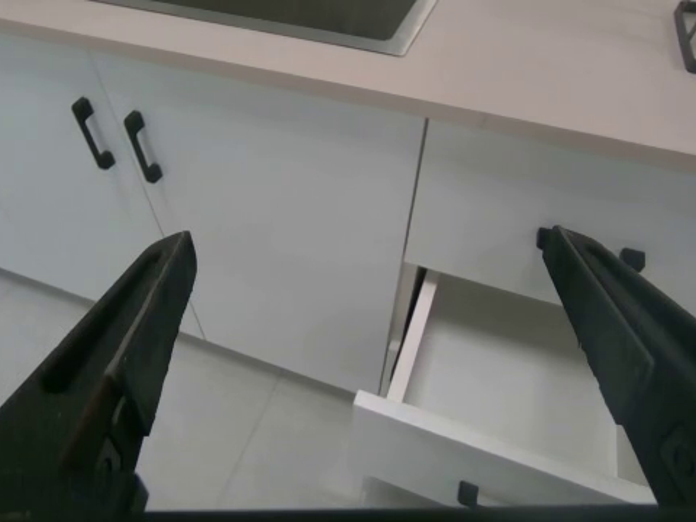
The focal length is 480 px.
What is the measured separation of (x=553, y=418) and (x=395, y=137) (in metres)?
0.456

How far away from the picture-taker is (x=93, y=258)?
0.835 m

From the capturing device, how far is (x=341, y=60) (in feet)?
1.419

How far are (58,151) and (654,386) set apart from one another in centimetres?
73.6

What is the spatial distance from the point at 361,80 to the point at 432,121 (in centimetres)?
7.2

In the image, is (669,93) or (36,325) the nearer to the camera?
(669,93)

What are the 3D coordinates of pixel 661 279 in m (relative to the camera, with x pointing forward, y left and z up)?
(0.470, -0.313, -0.018)

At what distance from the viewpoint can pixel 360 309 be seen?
0.682m

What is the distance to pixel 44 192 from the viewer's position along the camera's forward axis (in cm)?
72.5

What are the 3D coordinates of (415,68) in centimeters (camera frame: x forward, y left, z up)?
(42.8, -6.1, 17.6)

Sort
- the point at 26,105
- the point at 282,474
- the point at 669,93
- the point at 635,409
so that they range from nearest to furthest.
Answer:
the point at 635,409 < the point at 669,93 < the point at 26,105 < the point at 282,474

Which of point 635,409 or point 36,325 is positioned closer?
point 635,409

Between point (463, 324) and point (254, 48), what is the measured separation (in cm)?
48.2

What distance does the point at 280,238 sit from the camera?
61.7 centimetres

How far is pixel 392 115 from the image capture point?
0.424m

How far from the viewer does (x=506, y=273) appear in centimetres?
53.1

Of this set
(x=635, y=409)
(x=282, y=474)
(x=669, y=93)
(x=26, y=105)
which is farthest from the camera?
(x=282, y=474)

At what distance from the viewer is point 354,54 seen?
0.442 meters

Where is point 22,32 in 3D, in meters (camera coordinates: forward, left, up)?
(0.476, 0.340, 0.239)

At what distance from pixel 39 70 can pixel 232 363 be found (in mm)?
671

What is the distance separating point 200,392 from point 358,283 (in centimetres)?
53.5

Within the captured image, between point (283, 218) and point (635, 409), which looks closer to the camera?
point (635, 409)

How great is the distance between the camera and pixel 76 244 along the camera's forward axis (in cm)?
81.7
